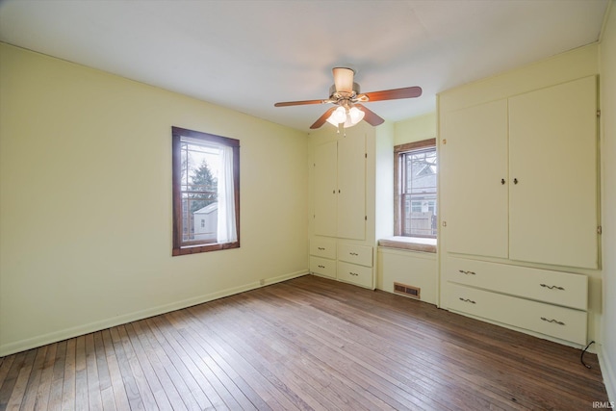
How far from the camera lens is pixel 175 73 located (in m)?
2.43

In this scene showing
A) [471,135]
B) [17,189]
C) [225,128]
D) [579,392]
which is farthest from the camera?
[225,128]

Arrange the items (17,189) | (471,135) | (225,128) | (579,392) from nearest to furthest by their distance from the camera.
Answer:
(579,392) → (17,189) → (471,135) → (225,128)

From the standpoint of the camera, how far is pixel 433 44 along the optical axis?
1.99 meters

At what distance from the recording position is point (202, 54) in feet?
6.95

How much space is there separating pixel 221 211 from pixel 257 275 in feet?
3.71

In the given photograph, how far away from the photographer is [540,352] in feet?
6.47

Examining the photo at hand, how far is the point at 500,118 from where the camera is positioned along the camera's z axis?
7.92 feet

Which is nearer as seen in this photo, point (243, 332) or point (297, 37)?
point (297, 37)

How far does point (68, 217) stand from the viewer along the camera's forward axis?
87.7 inches

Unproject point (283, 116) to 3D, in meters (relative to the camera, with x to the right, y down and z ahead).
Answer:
(-0.36, -1.32, 3.59)

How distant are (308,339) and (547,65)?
327 cm

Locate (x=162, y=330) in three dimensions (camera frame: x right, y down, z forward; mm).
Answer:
(-1427, 1225, 2367)

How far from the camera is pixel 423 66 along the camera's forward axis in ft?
7.54

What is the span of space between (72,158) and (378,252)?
12.0ft

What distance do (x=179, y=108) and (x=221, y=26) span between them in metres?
1.43

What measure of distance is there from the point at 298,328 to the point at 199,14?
2.73 meters

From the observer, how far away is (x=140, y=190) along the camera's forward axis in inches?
103

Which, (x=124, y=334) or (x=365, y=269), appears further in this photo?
(x=365, y=269)

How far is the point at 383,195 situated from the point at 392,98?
1.81m

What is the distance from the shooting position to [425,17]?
5.56 ft

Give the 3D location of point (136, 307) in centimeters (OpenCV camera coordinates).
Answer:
(-183, 109, 258)

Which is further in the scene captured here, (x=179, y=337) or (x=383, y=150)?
(x=383, y=150)
